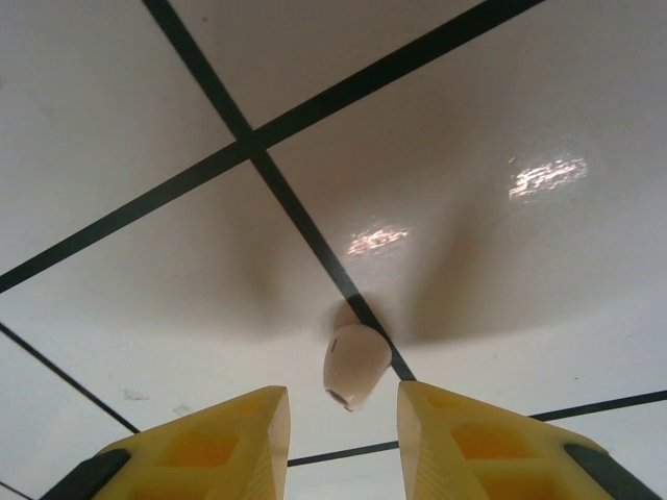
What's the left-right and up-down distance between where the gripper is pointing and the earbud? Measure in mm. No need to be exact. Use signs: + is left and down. -4, -9
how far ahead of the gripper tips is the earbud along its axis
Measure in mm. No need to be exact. 6
